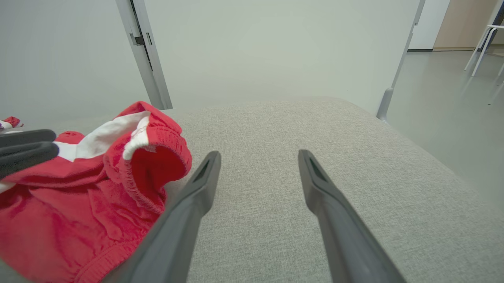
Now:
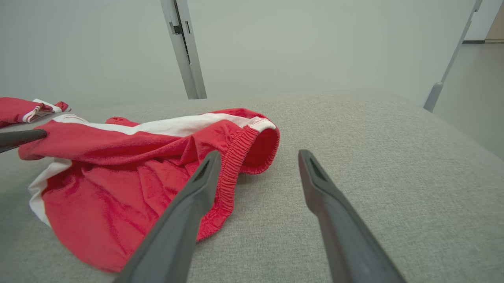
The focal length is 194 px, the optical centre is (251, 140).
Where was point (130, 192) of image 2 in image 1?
[78, 208]
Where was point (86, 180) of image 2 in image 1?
[33, 198]
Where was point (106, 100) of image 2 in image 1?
[64, 113]
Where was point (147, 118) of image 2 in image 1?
hidden
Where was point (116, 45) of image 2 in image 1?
[73, 55]
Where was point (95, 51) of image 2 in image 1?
[50, 62]
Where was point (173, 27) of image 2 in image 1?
[134, 38]
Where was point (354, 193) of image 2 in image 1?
[297, 193]
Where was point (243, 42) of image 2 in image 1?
[206, 53]
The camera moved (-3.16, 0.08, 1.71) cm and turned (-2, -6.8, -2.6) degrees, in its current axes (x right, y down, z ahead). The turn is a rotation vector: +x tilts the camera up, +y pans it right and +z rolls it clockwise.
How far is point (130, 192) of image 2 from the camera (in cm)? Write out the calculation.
Same point in image 1: (78, 208)
Lens distortion: too large to triangulate
Estimated depth ≈ 19.5 cm
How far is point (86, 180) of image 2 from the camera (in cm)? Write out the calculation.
Same point in image 1: (33, 198)
Lens distortion: too large to triangulate
Estimated depth ≈ 22.0 cm
